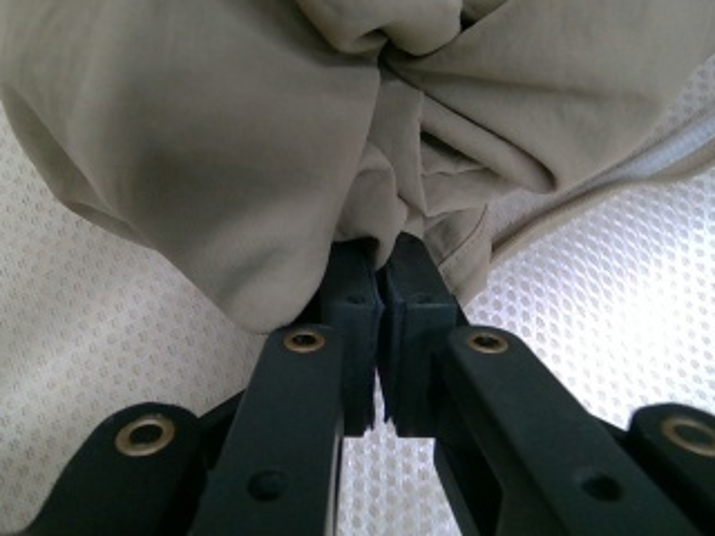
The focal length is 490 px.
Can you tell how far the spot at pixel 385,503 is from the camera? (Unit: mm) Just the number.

114

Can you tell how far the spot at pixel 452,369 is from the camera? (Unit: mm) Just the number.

64

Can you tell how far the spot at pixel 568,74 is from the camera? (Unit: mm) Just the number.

77

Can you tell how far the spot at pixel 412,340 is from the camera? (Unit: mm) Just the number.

72

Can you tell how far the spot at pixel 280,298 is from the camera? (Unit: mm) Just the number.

69

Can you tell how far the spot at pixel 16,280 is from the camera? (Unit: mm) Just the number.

118

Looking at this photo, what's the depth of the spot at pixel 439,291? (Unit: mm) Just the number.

75

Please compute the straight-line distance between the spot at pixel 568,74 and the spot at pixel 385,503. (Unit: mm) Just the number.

97

